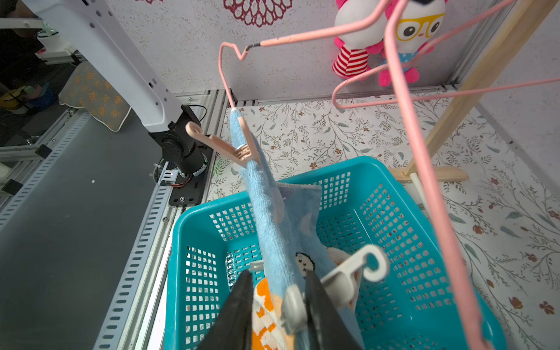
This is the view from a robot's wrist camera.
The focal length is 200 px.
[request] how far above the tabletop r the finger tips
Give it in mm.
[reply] 275
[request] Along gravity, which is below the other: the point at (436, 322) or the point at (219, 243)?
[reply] point at (219, 243)
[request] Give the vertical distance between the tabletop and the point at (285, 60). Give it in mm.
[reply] 75
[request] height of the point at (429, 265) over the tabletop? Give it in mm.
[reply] 83
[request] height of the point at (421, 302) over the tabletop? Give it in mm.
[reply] 35
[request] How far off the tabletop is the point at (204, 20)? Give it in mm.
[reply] 190
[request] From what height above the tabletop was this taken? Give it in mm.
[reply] 381
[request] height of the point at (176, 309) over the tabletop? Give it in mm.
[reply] 107
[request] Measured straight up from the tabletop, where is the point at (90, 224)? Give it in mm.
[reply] 0
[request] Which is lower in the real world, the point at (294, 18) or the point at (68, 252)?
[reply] point at (68, 252)
